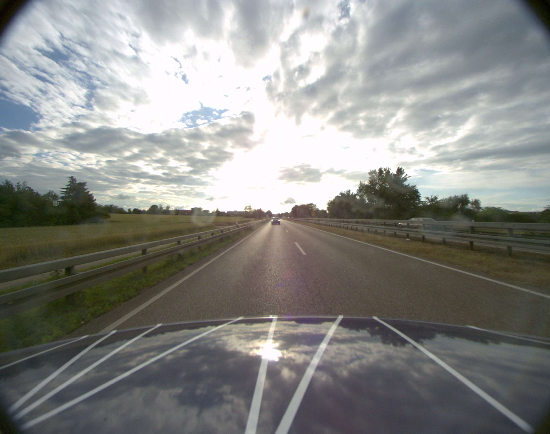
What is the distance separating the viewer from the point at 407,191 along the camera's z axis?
3082 cm

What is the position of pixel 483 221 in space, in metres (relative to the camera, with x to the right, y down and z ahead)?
(75.68, 0.71, 70.62)

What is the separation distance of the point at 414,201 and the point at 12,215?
5967 centimetres

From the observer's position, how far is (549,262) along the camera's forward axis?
6392 mm

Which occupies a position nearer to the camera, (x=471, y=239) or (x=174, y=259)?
(x=174, y=259)

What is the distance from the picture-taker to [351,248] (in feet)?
32.0

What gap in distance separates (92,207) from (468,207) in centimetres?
11303

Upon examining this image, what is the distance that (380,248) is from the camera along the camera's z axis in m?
9.48

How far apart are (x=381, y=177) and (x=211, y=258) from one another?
39.1 metres

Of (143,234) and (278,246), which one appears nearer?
(278,246)

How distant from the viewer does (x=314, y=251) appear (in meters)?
8.91

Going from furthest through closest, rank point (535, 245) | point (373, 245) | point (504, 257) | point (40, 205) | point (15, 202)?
point (40, 205) > point (15, 202) > point (373, 245) > point (504, 257) > point (535, 245)

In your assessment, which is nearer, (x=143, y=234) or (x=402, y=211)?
(x=143, y=234)

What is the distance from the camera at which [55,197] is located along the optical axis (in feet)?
107

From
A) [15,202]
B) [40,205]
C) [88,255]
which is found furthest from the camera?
[40,205]

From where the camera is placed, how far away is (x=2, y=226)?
25.0m

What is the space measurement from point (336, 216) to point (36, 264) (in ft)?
224

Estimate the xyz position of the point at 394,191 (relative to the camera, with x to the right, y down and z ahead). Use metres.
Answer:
(20.32, -4.80, 33.26)

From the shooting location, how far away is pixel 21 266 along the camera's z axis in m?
9.69

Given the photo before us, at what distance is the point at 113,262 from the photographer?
14.4ft

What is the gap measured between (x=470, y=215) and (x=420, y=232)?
8704 cm

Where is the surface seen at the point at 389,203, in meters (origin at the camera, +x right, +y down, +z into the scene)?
(18.99, -2.69, 32.30)

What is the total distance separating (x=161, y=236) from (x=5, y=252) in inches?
494
